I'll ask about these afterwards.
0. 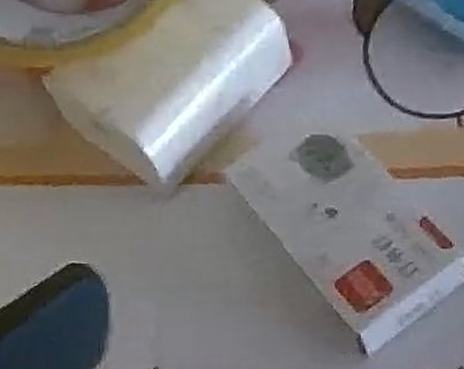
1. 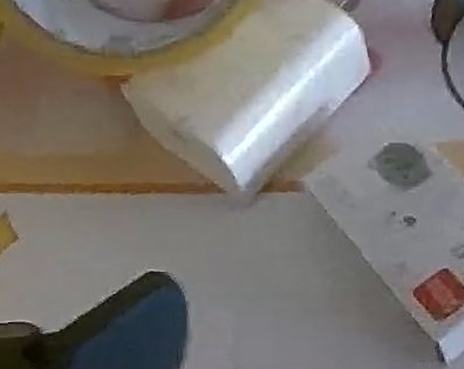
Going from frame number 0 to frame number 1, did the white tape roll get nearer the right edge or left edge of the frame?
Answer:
Right edge
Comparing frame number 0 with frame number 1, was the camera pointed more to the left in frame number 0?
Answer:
No
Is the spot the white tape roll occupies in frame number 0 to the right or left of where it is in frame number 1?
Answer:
Left
